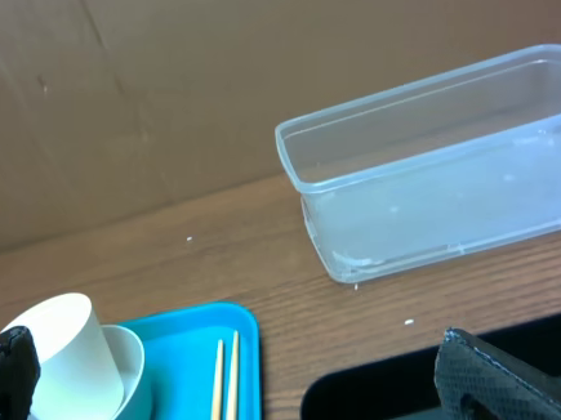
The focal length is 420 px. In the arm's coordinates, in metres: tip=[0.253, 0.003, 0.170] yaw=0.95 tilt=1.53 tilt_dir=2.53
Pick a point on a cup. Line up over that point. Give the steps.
Cup: at (79, 389)
Spot straight below the gripper: below the image
Offset right in the image ~ -0.149 m
Offset up in the image ~ 0.119 m
Image right, in the arm's axes = (cos(yaw), sin(yaw)) = (cos(0.95), sin(0.95)) = (0.582, 0.813)
Image up, in the arm's axes = (-sin(yaw), cos(yaw)) = (-0.813, 0.582)
Move = offset right * image right + offset up * image up = -0.149 * (0.582, 0.813) + 0.119 * (-0.813, 0.582) = (-0.183, -0.052) m
Target = tip + move = (0.253, 0.003) + (-0.183, -0.052) = (0.070, -0.049) m
Distance to move = sqrt((-0.183)**2 + (-0.052)**2) = 0.190 m
Lined up before moving (within 0.02 m)? 0.190 >= 0.02, so no
